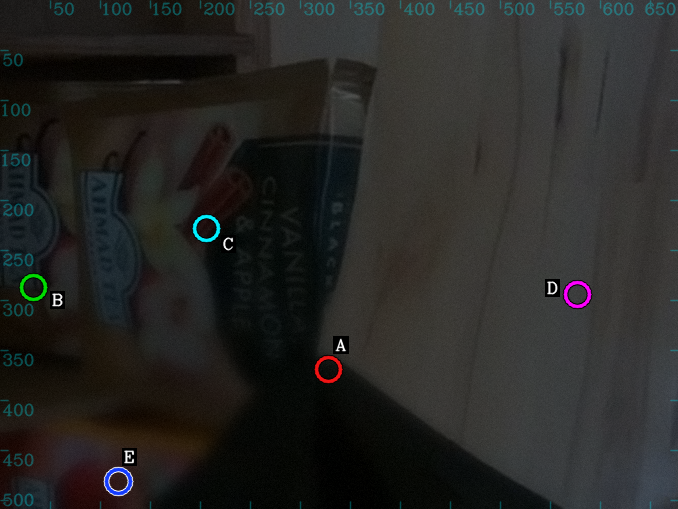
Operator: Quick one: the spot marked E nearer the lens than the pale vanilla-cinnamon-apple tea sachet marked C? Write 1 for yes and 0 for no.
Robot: 0
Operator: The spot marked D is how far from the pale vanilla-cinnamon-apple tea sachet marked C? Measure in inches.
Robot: 8.2
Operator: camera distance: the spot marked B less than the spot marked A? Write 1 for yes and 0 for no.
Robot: 0
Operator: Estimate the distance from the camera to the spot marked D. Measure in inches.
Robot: 11.1
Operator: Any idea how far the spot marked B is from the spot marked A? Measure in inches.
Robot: 3.2
